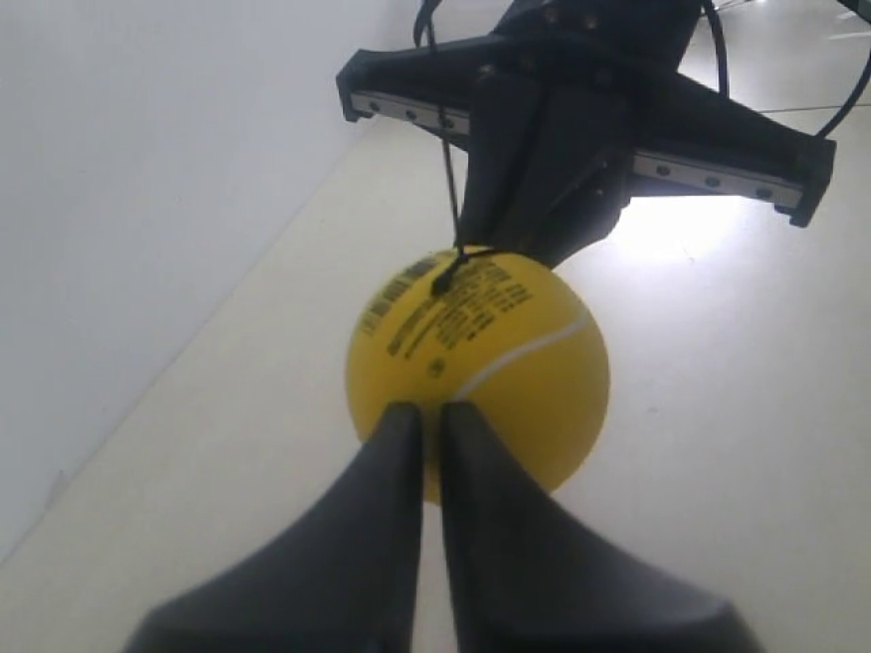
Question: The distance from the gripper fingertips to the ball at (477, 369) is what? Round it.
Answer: roughly 2 cm

